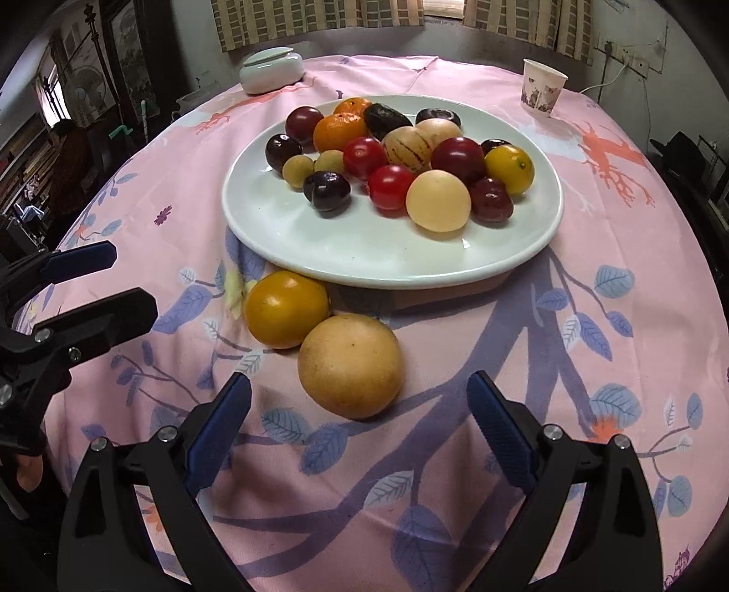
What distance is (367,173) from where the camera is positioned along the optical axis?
173mm

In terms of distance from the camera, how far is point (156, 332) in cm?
15.3

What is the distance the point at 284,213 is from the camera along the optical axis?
0.190 m

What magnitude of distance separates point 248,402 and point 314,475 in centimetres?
4.4

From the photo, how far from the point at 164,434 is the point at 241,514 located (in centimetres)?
6.7

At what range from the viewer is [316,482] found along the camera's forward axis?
0.340ft

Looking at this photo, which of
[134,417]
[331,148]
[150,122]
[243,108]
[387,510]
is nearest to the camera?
[387,510]

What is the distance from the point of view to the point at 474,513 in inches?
3.51

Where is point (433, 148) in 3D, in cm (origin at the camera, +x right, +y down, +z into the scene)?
(5.3, -10.9, 17.9)

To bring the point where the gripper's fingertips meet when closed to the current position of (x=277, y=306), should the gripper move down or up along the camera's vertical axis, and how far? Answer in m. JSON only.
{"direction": "up", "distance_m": 0.033}

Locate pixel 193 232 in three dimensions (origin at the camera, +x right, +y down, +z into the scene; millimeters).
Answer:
(-143, -56, 204)

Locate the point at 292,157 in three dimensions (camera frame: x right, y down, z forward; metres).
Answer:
(-0.053, -0.109, 0.193)

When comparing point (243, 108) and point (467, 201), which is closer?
point (467, 201)

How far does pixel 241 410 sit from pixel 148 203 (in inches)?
11.72

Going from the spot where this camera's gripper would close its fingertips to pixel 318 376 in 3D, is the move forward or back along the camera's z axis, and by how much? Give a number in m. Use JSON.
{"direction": "back", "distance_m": 0.024}

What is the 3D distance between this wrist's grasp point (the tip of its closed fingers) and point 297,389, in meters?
0.033

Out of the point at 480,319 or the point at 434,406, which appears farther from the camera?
the point at 480,319

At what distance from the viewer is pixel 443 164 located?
0.169 metres

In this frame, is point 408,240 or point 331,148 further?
point 331,148

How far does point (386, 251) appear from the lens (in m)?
0.163

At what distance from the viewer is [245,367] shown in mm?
137

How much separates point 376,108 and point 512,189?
12.9 cm

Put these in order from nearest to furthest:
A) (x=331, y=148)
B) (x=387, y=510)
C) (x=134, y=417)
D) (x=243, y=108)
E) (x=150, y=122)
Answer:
(x=387, y=510)
(x=134, y=417)
(x=331, y=148)
(x=243, y=108)
(x=150, y=122)

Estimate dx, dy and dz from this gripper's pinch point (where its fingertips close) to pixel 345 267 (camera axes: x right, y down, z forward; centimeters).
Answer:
(-1.0, -5.3, 2.8)

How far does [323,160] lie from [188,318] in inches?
5.69

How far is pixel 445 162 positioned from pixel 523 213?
0.065 meters

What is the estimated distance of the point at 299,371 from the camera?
0.114 meters
